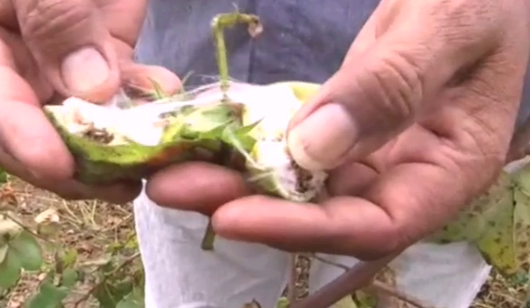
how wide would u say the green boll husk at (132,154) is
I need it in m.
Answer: 0.019 m
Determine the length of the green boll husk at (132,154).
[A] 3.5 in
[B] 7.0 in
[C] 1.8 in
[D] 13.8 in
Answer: C
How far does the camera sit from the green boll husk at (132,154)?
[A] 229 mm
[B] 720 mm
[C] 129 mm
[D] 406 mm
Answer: D
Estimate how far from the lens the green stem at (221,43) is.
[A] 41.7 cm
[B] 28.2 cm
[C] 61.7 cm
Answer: A
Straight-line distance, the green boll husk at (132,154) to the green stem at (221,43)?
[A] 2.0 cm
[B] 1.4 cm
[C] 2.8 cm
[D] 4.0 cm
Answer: D
